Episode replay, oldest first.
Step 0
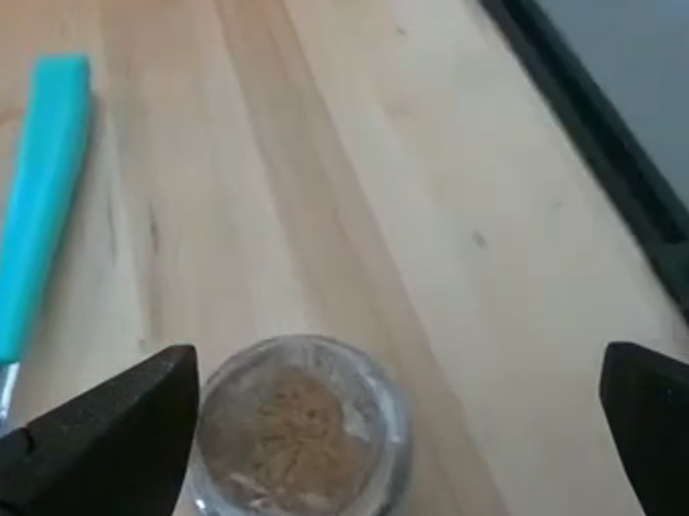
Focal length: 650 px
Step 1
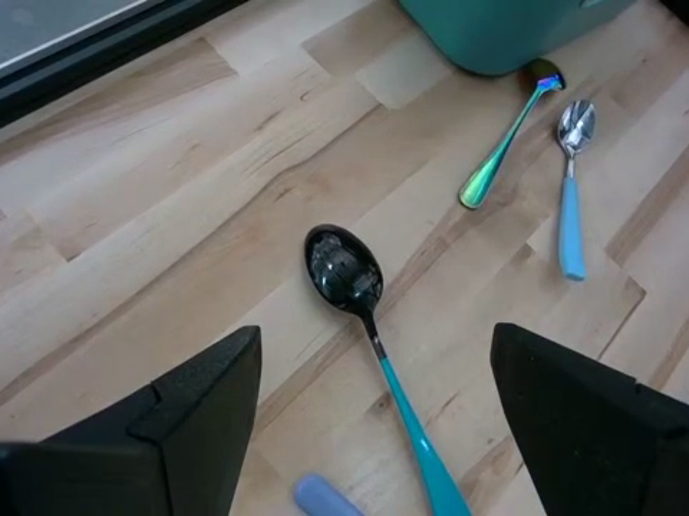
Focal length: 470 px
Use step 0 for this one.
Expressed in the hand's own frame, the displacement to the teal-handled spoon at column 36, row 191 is 0.099 m left, 0.009 m up and 0.087 m forward.
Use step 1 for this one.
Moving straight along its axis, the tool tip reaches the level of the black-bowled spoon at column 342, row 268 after 0.162 m.
